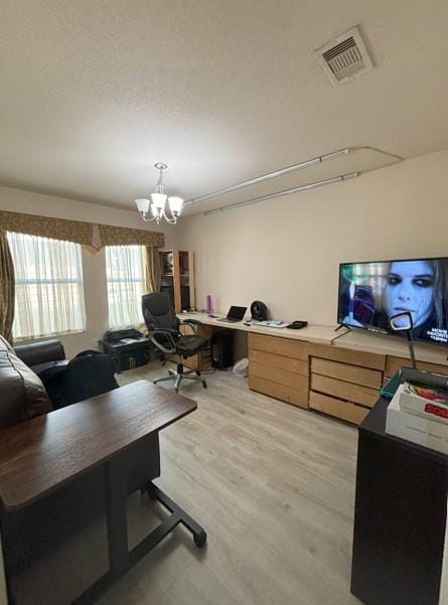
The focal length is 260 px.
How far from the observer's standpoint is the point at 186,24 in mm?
1064

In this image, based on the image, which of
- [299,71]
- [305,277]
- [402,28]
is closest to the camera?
[402,28]

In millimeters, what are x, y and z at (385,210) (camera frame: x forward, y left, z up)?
(2475, -1539, 875)

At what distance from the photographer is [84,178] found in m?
2.70

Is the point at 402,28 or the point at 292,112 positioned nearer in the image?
the point at 402,28

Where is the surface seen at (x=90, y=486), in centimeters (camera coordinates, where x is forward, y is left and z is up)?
(129, 67, -92)

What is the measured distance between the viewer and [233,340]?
12.5 feet

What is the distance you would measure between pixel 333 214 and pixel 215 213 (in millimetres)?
1789

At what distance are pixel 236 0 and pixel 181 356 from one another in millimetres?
2894

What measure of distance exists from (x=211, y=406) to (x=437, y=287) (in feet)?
7.19

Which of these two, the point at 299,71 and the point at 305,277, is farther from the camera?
the point at 305,277

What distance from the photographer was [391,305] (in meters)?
2.12

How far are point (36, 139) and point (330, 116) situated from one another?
2.09 m

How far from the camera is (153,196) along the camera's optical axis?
7.59 feet

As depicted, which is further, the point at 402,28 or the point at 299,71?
the point at 299,71

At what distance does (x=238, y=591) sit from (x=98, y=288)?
139 inches

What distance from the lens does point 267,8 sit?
1009 mm

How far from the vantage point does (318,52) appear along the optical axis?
1.20 meters

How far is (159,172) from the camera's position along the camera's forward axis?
8.39ft

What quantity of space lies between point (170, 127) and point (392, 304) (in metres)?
2.15

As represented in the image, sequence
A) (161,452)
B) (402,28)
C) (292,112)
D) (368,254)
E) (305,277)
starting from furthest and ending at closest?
(305,277)
(368,254)
(161,452)
(292,112)
(402,28)

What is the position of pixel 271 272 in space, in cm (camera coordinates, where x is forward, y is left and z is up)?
(339, -62, 40)

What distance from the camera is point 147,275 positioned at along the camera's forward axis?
4.22 meters
